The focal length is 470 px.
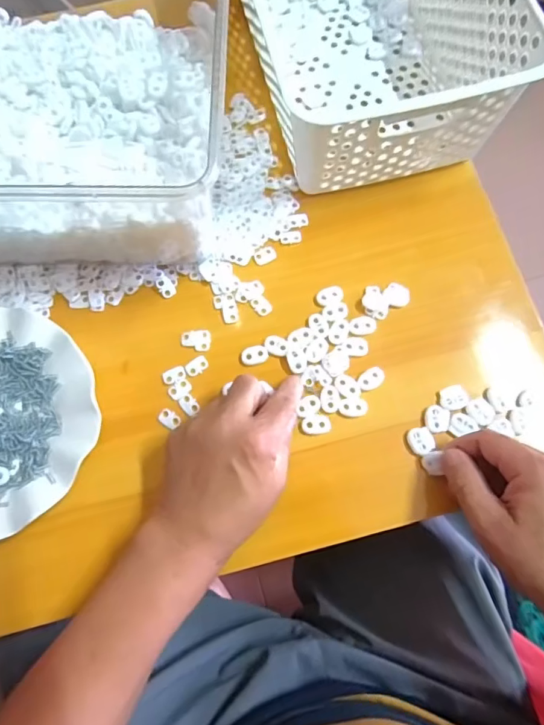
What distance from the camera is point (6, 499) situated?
1.193 feet

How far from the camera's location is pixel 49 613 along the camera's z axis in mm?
358

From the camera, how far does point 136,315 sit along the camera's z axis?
1.370 feet

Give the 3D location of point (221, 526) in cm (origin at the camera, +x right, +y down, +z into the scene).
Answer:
(-3.3, 10.9, 31.3)

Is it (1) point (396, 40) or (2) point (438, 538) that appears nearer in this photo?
(2) point (438, 538)

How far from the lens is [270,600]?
0.814 metres

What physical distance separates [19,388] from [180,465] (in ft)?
0.546

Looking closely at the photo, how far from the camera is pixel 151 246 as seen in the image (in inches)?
16.57

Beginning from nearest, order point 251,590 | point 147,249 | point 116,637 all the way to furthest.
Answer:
1. point 116,637
2. point 147,249
3. point 251,590

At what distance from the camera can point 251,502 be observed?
0.317m

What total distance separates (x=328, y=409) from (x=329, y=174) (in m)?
0.202

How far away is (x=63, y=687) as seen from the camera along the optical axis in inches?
11.19

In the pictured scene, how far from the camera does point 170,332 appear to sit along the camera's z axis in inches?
16.25

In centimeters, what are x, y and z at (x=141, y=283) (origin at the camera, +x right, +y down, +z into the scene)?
(-11.6, -7.0, 42.0)

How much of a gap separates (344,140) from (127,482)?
0.320 m

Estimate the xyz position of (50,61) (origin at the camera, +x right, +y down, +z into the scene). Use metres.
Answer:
(-0.201, -0.274, 0.431)

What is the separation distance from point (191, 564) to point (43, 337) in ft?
0.726

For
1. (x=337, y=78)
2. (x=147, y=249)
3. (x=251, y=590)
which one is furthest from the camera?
(x=251, y=590)

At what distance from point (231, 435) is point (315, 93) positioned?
36.2cm

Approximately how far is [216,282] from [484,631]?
1.255 ft

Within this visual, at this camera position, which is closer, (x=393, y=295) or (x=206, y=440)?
(x=206, y=440)

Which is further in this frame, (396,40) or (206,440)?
(396,40)

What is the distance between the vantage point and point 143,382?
1.330ft
